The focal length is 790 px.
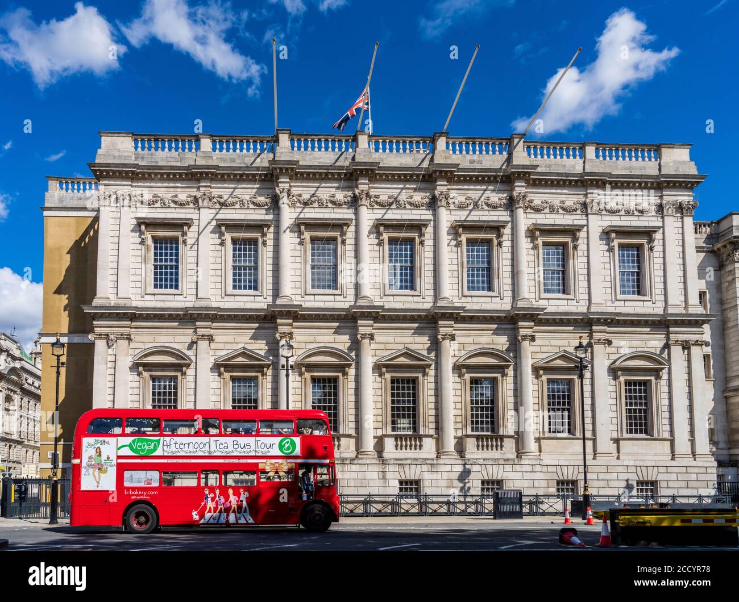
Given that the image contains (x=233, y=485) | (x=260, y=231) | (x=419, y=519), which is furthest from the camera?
(x=260, y=231)

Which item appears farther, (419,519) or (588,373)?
(588,373)

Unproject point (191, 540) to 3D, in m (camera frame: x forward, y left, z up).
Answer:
(21.22, 4.77, -6.43)

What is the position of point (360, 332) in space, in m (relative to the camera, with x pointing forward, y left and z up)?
(36.56, 0.43, -1.46)

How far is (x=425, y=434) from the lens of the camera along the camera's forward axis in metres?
36.3

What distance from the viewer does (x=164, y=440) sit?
24.9 metres

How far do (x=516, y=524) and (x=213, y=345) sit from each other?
15.9m

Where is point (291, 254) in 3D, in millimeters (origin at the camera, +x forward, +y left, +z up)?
(37250, 3655, 2209)

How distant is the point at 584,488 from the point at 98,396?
2177 centimetres

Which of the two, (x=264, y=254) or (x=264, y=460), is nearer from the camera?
(x=264, y=460)

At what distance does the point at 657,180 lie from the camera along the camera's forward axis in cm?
3888

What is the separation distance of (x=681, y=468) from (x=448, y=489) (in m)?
11.1

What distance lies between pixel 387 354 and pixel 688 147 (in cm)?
1849

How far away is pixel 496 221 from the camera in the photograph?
38188 millimetres

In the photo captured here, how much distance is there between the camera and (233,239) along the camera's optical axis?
37469mm

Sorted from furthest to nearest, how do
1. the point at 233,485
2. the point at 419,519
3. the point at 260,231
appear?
the point at 260,231 > the point at 419,519 > the point at 233,485

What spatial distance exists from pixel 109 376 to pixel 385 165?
53.0 feet

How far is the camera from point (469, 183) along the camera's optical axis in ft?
126

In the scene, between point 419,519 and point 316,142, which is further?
point 316,142

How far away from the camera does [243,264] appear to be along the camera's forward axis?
123 ft

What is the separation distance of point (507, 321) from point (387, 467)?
8928mm

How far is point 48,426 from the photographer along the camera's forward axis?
121 feet

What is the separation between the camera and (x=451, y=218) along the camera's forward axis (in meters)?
38.2
